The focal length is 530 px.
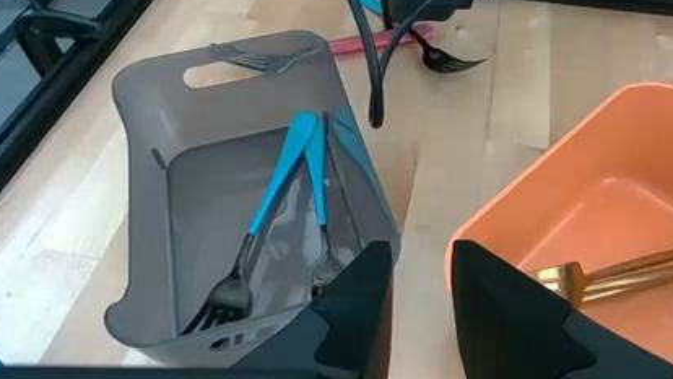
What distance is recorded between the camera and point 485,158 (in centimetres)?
37.7

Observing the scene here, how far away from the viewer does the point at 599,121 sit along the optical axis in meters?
0.296

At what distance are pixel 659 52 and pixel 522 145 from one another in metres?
0.172

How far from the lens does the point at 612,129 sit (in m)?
0.310

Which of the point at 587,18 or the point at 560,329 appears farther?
the point at 587,18

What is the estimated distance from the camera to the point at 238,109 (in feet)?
1.277

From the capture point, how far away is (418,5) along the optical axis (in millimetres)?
344

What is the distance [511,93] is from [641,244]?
0.511 ft

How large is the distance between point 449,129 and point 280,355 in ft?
1.162

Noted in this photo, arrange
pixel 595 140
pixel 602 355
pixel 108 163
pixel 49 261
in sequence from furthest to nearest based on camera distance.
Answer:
pixel 108 163, pixel 49 261, pixel 595 140, pixel 602 355

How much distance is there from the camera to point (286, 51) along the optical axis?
35.9 centimetres

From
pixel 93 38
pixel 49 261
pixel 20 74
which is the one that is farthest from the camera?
pixel 20 74

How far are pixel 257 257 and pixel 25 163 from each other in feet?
0.667

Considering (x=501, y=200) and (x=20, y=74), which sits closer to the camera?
(x=501, y=200)

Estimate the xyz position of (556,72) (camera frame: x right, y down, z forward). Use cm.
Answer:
(18.5, -9.8, 42.6)

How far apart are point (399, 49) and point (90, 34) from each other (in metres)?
0.266

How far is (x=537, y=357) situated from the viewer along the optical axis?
63 mm

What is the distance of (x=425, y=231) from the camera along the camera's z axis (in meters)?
0.346

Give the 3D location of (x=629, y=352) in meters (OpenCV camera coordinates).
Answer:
(0.035, 0.019, 0.061)

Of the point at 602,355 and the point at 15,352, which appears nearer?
the point at 602,355

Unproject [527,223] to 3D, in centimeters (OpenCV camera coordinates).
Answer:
(11.1, 2.0, 30.0)

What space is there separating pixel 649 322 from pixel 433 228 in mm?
138

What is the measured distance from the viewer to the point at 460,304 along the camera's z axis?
9.5 centimetres
